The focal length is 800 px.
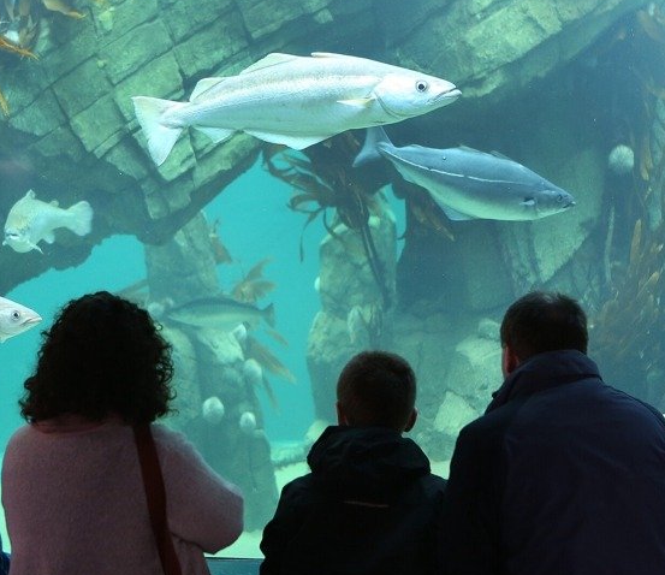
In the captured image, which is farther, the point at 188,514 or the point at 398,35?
the point at 398,35

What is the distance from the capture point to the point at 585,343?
1.85 metres

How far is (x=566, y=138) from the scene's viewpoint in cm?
1039

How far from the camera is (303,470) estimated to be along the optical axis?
1284 cm

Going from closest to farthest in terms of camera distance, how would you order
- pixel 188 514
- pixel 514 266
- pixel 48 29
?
pixel 188 514 < pixel 48 29 < pixel 514 266

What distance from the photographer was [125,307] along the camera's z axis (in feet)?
5.24

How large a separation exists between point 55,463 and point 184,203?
310 inches

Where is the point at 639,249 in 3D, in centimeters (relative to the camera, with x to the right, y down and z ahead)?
(380, -47, 998)

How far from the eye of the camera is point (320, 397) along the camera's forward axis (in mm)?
11294

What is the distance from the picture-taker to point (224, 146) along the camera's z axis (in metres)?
8.90

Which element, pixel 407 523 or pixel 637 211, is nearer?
pixel 407 523

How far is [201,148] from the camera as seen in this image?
346 inches

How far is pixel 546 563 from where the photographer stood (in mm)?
1605

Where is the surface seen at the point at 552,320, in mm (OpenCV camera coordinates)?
(497, 74, 1820)

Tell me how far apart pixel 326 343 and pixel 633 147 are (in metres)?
4.85

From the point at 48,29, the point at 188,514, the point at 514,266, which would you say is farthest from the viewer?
the point at 514,266

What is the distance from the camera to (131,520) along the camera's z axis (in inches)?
56.4

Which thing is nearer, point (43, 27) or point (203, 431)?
point (43, 27)

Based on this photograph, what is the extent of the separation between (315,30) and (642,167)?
184 inches

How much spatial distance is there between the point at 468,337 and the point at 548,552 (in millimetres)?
8467

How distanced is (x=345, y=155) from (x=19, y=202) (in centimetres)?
368

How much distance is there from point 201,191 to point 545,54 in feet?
14.1

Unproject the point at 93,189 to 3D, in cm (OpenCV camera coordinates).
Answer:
(-272, -112, 896)
